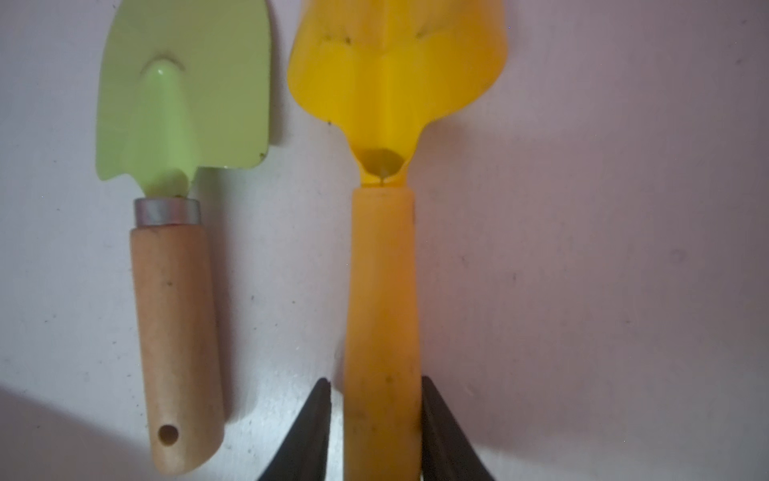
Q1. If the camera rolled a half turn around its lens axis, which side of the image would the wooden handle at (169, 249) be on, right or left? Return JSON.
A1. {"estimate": "right"}

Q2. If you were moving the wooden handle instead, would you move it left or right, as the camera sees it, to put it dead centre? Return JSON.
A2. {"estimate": "right"}

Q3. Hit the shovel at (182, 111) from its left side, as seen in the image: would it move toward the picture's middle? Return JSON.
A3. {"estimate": "yes"}

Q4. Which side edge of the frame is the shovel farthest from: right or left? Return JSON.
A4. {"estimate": "right"}

